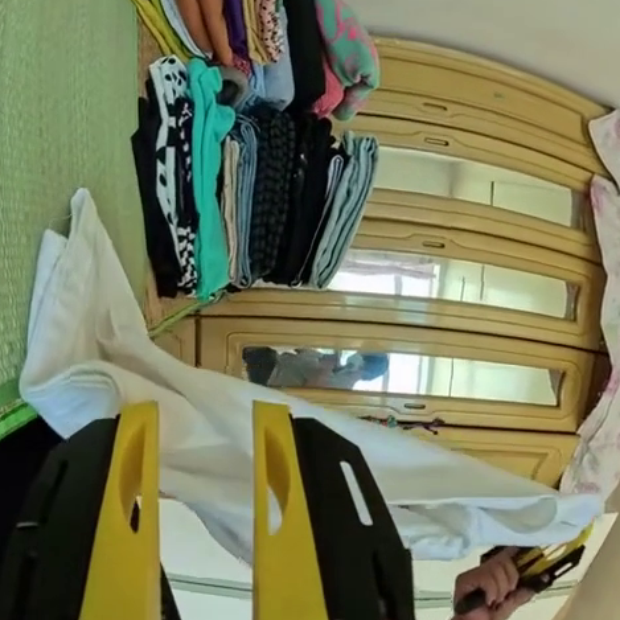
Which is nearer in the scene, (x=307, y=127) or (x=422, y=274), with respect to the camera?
(x=307, y=127)

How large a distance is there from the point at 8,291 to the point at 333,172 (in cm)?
82.6

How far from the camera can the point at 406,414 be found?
1465 mm

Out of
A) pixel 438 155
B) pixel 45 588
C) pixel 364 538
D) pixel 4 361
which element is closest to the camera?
pixel 45 588

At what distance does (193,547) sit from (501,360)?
161.5 centimetres

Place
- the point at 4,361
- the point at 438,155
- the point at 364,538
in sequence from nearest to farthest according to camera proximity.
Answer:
the point at 364,538
the point at 4,361
the point at 438,155

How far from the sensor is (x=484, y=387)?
4.966 ft

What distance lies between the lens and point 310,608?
5.4cm

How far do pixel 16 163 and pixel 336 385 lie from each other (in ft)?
4.468

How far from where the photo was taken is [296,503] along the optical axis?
0.258 feet

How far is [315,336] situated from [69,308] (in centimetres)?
122.1

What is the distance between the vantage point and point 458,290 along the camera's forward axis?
4.779ft

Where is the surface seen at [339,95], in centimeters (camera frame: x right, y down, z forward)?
(10.3, -55.1, 91.9)

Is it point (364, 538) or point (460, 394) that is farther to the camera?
point (460, 394)

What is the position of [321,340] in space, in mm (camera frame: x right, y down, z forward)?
(46, 112, 1427)

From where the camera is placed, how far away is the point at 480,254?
1.420 m

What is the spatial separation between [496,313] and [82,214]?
1526 millimetres

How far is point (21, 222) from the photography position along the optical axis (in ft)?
0.656

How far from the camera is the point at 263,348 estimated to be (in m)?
1.421

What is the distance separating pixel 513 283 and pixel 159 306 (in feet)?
4.691

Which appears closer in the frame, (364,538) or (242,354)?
(364,538)

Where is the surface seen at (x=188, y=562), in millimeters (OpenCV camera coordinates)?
(-542, 1206, 1434)

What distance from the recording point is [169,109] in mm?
466
